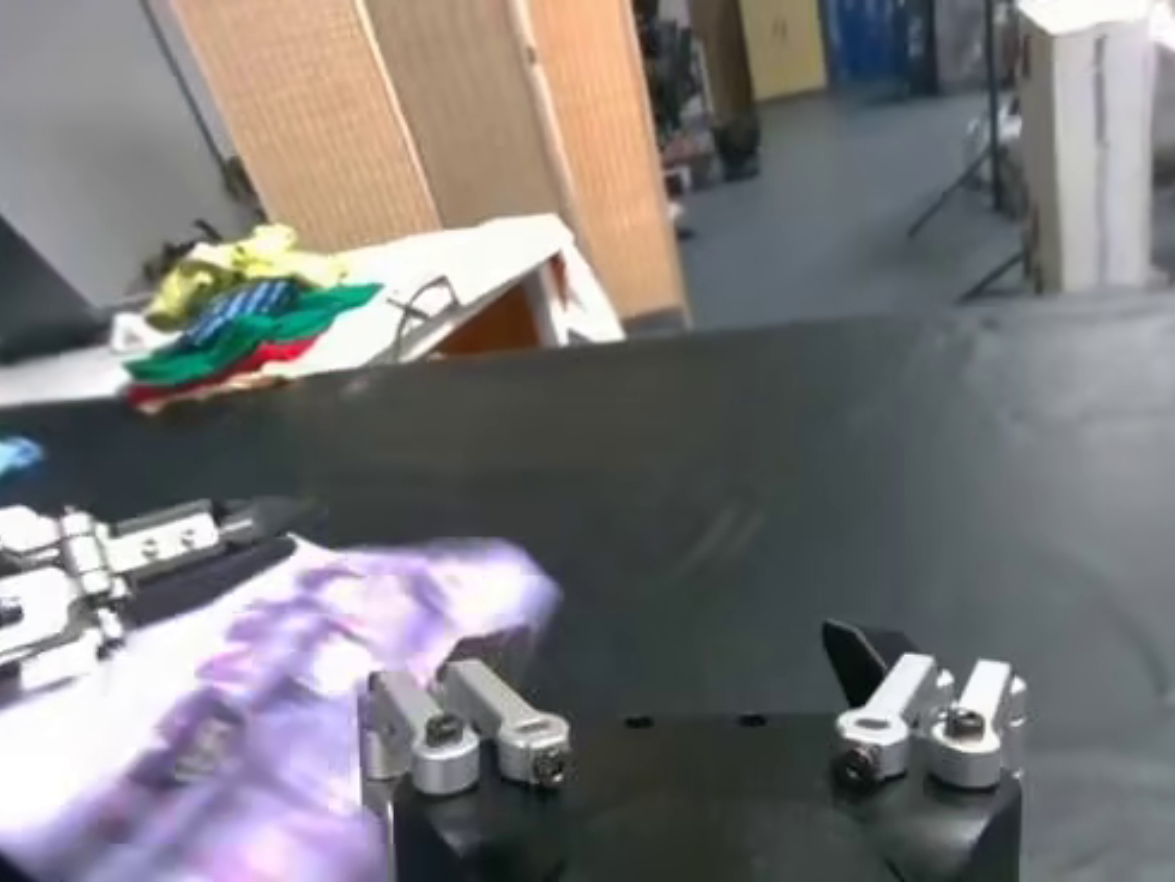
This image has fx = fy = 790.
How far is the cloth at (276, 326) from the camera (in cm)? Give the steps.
Physical span ≈ 32.0 cm
Opposite edges: (136, 380), (381, 287)
Apparent span = sqrt((381 - 136)^2 + (380 - 287)^2) = 262 px
Depth = focal length * physical span / apparent span = 790 * 32.0 / 262 = 96.5 cm
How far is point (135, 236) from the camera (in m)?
3.669
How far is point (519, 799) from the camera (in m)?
0.144
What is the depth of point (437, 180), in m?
2.424
